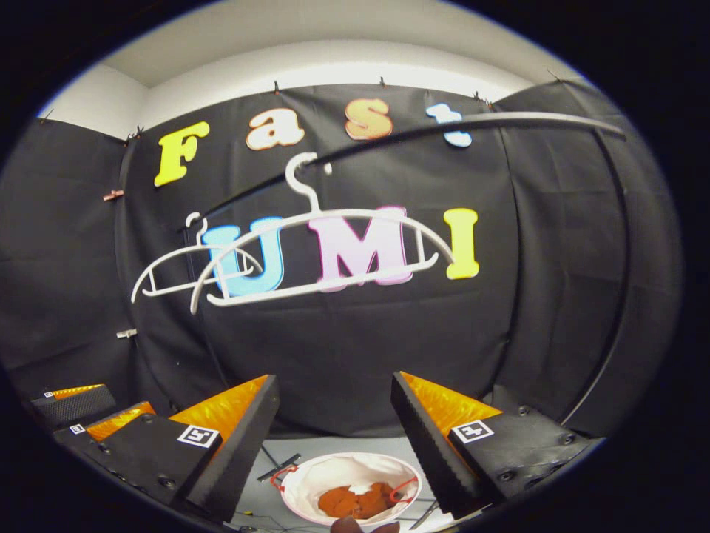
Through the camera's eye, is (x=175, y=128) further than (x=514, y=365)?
No

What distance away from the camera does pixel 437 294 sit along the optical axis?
0.892 meters

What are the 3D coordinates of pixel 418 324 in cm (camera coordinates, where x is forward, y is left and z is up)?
(89.1, -25.5, -25.8)

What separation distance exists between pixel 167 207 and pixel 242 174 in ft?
1.160

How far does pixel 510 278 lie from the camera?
3.064 feet

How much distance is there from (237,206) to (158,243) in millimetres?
389

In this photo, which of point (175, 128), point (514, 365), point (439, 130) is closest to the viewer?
point (439, 130)

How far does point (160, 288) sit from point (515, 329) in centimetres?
162.7

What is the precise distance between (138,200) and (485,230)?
1.514 metres

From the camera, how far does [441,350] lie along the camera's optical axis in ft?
3.031

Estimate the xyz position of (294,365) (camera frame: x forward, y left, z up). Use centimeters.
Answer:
(84.1, 23.1, -44.5)

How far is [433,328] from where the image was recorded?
2.964 feet

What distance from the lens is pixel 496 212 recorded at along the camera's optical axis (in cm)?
91.2

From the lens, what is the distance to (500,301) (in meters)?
0.938

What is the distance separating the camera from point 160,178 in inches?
26.52

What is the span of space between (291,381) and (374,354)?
1.206 ft

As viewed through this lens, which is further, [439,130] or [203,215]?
[203,215]

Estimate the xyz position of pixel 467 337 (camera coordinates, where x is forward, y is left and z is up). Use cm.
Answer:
(93.5, -51.0, -35.0)

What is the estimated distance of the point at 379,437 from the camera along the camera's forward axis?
995 millimetres

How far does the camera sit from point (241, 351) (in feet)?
2.659

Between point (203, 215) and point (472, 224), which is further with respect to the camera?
point (472, 224)

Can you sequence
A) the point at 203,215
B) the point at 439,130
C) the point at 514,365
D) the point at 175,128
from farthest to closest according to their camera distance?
1. the point at 514,365
2. the point at 175,128
3. the point at 203,215
4. the point at 439,130

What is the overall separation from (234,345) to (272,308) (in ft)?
0.830
